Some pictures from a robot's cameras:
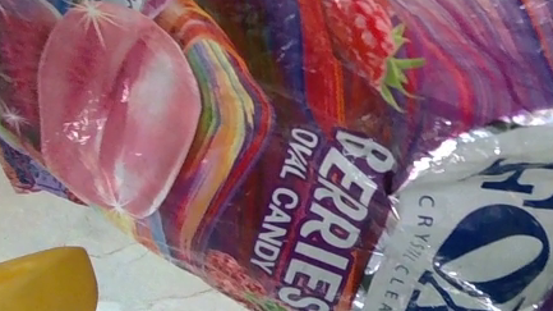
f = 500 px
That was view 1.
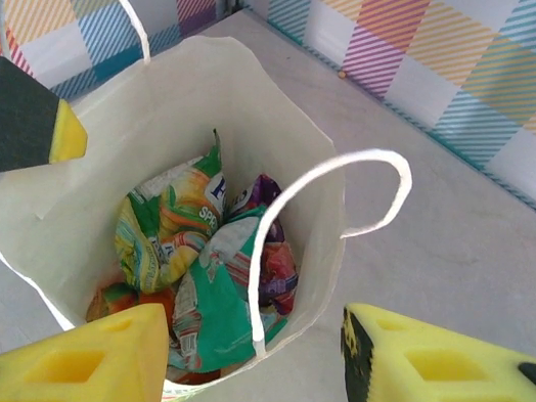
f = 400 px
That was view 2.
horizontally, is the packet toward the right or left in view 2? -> Left.
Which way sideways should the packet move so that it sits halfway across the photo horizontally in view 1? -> Left.
